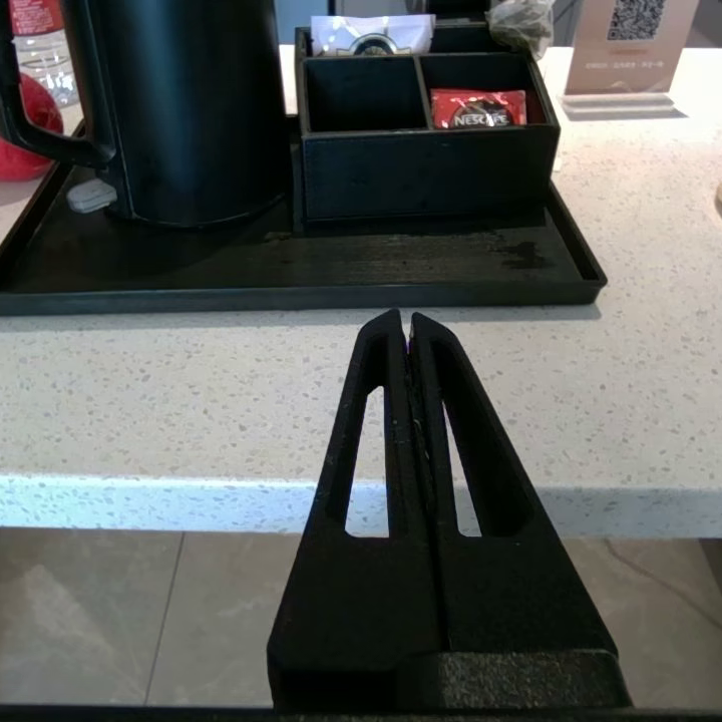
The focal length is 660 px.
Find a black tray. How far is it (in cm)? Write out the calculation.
Location: (79, 262)
Edge pixels: (3, 240), (576, 229)
Size in pixels = sqrt((576 - 3)^2 + (240 - 229)^2) = 573 px
Actual size: about 35.4 cm
Depth = focal length * actual size / size in pixels = 660 * 35.4 / 573 = 40.8 cm
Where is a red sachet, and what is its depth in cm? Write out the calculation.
Location: (466, 108)
Edge pixels: (432, 108), (525, 108)
Size in pixels = 525 - 432 = 93 px
Actual size: about 6.4 cm
Depth = focal length * actual size / size in pixels = 660 * 6.4 / 93 = 45.4 cm
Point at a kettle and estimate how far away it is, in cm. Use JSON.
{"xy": [176, 71], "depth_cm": 37.0}
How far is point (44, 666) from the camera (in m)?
1.09
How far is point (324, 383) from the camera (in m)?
0.33
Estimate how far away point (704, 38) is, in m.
1.12
